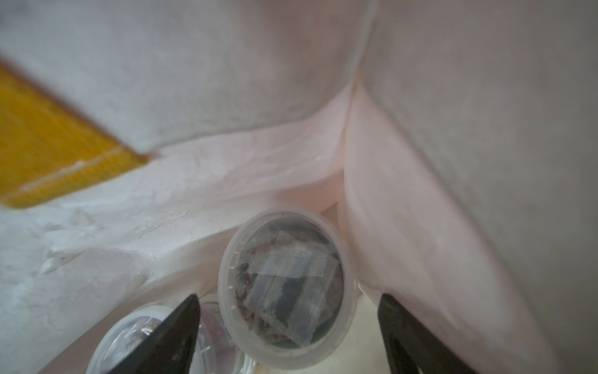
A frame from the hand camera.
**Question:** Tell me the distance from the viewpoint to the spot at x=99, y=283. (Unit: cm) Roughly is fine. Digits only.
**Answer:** 13

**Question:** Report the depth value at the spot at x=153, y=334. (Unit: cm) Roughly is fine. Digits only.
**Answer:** 7

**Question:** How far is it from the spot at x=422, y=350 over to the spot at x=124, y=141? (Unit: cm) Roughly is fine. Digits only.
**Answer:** 10

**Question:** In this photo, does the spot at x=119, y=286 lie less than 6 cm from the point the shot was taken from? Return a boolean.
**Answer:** False

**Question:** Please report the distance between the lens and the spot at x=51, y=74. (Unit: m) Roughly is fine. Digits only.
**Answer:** 0.04

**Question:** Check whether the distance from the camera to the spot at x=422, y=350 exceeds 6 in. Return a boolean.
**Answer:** False

